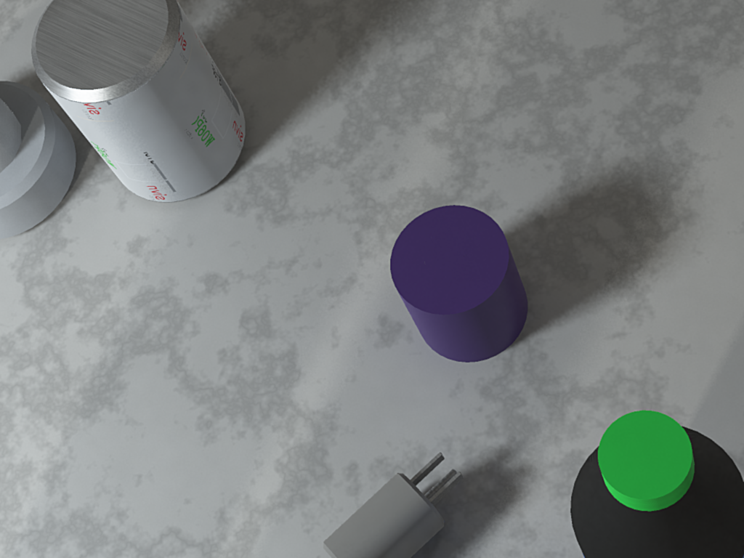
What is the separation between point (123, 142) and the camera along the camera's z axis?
767 mm

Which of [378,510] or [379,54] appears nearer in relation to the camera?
[378,510]

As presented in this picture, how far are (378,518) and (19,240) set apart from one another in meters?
0.271

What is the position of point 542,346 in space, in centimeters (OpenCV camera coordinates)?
(8.0, 3.2, 74.6)

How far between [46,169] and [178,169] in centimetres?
7.4

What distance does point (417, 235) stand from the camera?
28.37 inches

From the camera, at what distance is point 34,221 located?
835mm

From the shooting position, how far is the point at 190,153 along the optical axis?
78.9 centimetres

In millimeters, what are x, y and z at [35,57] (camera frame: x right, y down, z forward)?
(-157, -104, 748)

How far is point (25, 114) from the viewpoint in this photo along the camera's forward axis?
830 mm

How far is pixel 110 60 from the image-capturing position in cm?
73.6

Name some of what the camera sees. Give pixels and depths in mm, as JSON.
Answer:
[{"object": "cylinder", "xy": [460, 282], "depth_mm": 706}, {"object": "can", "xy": [142, 93], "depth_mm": 736}]

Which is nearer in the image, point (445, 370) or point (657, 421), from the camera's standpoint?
point (657, 421)

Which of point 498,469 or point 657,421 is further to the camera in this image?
point 498,469

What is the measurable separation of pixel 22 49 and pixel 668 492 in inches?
20.56

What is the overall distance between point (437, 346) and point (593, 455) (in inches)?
7.24

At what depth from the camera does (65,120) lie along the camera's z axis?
0.866 meters

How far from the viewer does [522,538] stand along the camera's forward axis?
71.0 cm
